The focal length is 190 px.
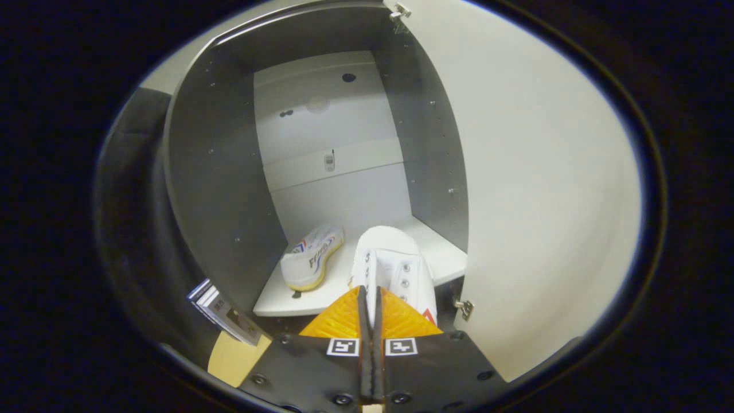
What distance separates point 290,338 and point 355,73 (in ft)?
1.92

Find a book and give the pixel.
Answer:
(226, 312)

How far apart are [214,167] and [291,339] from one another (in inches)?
11.04

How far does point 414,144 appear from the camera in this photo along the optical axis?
0.35 meters

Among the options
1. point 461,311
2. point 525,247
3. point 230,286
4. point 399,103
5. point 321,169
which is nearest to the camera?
point 525,247

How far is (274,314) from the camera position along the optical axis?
20.0 cm

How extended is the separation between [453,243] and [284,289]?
296 millimetres

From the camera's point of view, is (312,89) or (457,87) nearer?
(457,87)

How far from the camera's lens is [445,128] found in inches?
9.02

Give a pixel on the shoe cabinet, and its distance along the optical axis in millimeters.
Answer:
[229,189], 238 millimeters

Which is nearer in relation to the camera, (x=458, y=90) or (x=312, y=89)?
(x=458, y=90)

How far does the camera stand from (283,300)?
0.723 feet

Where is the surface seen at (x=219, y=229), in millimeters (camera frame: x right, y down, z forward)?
(-209, 25, 195)

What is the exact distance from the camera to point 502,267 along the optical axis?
0.17 meters

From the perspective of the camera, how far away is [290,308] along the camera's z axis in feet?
0.68

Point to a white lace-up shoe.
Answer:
(395,261)

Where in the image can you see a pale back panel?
[338,166]

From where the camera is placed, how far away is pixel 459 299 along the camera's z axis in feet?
0.86

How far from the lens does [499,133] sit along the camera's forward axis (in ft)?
0.42

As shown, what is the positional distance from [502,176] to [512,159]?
2.5 cm

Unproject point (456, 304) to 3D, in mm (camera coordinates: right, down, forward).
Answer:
(140, 173, 257)
